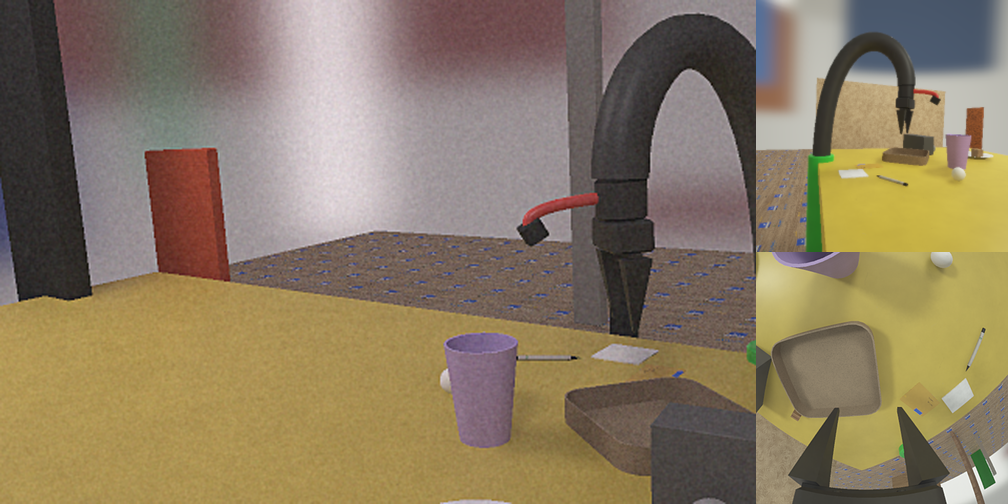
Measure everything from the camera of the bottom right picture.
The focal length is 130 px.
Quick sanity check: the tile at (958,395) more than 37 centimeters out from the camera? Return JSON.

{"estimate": false}

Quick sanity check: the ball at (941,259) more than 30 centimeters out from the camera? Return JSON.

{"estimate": false}

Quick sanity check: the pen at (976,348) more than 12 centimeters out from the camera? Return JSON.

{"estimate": true}

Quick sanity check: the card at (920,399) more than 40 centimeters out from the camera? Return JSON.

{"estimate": false}

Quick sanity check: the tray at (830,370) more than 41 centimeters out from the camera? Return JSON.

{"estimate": false}

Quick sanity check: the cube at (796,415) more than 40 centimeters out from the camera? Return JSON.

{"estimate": false}

